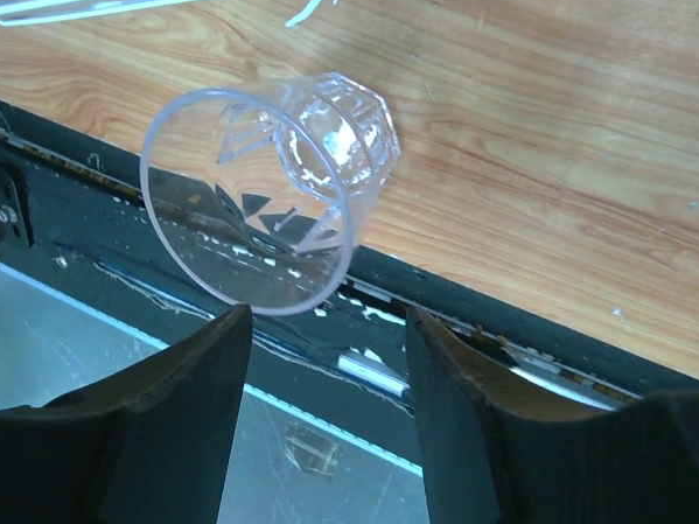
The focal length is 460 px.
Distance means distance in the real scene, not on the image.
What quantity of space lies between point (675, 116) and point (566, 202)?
50 mm

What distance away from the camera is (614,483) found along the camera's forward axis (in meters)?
0.041

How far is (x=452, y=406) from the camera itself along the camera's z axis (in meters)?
0.088

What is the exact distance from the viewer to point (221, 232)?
187 millimetres

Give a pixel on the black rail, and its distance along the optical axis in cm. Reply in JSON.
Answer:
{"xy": [538, 351], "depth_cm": 25.6}

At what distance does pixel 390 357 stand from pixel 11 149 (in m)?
0.310

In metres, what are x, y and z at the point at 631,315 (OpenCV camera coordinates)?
(0.136, 0.026, 0.218)

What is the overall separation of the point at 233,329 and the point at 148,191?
0.070 m

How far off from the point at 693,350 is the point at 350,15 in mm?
223

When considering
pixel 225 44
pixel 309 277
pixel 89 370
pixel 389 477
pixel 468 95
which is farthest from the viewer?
pixel 89 370

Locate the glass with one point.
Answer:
(268, 182)

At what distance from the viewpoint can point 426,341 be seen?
114 mm

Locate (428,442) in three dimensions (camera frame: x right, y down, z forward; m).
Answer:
(0.020, 0.044, 0.112)

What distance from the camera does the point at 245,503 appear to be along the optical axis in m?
0.447

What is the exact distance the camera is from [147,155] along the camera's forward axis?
0.517 feet

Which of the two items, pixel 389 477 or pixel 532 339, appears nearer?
pixel 532 339

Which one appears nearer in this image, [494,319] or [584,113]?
[584,113]

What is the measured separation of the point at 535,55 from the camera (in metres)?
0.179

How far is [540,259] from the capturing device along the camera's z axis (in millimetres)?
220
